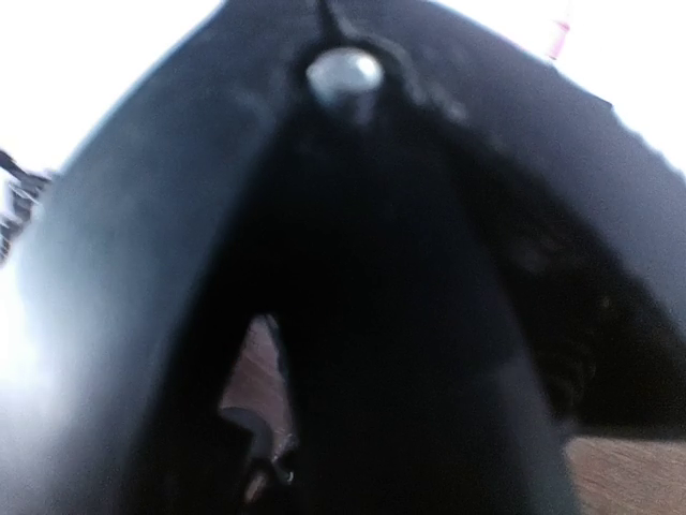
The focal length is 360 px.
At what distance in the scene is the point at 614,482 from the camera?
23.2 centimetres

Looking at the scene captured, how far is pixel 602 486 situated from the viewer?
0.770 feet

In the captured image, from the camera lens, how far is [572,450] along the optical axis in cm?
27.7

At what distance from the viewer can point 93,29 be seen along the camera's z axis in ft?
1.471

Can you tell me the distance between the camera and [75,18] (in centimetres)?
41.9

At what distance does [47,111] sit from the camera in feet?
1.461

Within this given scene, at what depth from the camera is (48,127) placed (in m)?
0.455

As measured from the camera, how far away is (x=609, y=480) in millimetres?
237
